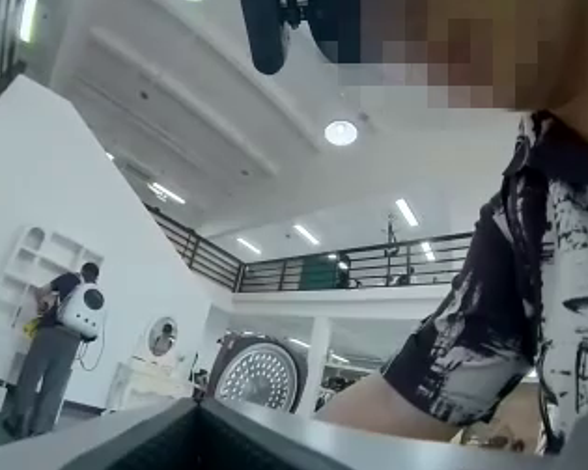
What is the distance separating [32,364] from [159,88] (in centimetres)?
607.4

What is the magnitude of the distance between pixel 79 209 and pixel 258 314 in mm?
4305

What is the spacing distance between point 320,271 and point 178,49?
5376 millimetres

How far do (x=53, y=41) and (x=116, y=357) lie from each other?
5.42 m

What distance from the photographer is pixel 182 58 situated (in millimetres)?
5087

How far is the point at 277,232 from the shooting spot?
9.32m

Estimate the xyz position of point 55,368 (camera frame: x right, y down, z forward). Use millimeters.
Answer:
(-1766, 1043, 1487)

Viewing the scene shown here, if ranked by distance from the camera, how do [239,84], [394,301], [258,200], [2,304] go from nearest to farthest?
[2,304] < [394,301] < [239,84] < [258,200]

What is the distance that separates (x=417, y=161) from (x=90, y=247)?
5.98m

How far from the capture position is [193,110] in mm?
6002

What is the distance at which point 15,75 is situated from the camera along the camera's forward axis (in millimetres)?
2334

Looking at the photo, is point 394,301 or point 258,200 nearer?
point 394,301

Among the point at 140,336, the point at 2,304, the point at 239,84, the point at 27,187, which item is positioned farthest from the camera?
the point at 239,84

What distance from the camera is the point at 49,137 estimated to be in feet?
8.48

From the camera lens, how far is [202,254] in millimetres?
6542

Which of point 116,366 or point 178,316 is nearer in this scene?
point 116,366

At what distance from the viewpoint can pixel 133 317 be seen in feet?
10.28

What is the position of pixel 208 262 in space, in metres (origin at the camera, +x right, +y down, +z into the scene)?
(-2.012, 0.640, 6.510)

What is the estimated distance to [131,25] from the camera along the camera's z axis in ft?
14.10

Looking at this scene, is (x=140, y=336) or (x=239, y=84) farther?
(x=239, y=84)

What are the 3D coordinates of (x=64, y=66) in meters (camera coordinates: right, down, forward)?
(-4.221, -3.624, 3.987)

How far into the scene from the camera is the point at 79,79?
16.330ft

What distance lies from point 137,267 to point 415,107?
5.82 m
